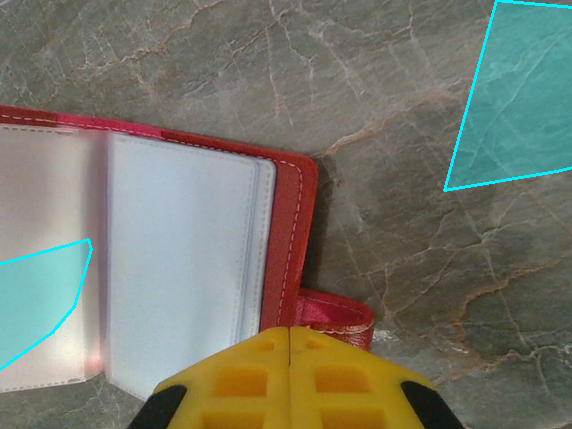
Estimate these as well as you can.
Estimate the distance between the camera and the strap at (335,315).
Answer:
about 106 mm
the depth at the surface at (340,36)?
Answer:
about 96 mm
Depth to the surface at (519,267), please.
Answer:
about 90 mm
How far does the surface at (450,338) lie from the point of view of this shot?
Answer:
about 99 mm
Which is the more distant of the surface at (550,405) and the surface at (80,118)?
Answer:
the surface at (80,118)
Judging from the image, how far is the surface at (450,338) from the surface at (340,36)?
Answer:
about 90 mm
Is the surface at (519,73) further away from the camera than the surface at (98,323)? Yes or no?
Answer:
no
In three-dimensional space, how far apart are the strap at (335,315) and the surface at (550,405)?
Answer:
about 61 mm
